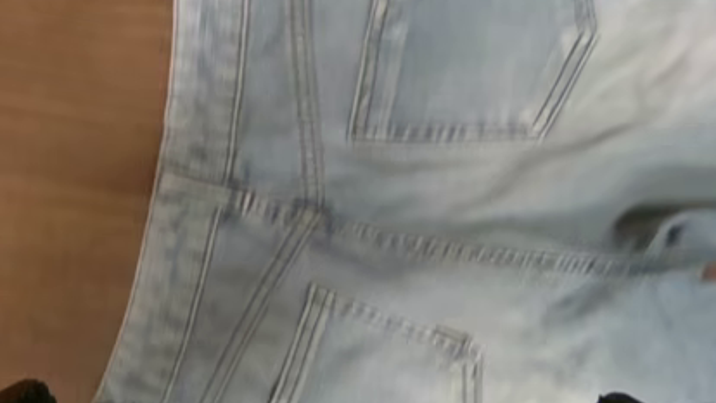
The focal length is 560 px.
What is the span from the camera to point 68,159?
30.7cm

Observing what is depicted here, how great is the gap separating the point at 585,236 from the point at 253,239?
0.628ft

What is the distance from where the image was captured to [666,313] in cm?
34.1

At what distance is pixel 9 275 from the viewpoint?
1.030 feet

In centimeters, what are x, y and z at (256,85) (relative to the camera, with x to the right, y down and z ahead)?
(-5.6, -6.4, 30.8)

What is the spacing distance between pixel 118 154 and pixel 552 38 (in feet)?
0.81

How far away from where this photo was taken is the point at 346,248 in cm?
32.4

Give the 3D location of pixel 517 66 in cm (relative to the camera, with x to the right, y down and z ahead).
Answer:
(8.7, -7.4, 31.5)

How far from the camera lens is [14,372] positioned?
0.32 metres

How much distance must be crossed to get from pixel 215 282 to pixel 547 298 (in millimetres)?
195

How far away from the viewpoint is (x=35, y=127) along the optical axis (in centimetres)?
30.4

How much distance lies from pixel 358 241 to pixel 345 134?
2.42 inches

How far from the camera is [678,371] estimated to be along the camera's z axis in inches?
13.63

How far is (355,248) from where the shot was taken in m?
0.32

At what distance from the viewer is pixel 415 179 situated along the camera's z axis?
12.62 inches

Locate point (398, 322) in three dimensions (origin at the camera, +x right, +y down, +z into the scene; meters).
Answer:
(0.023, 0.071, 0.332)

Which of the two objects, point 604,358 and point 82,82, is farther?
point 604,358

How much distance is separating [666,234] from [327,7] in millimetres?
233

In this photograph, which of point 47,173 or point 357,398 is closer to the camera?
point 47,173

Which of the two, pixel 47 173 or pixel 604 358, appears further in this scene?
pixel 604 358

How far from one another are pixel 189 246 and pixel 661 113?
10.91 inches
